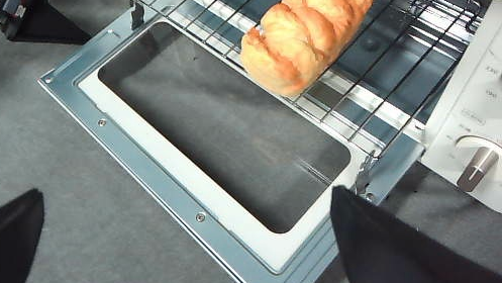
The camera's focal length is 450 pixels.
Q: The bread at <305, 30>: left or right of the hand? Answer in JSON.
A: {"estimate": "right"}
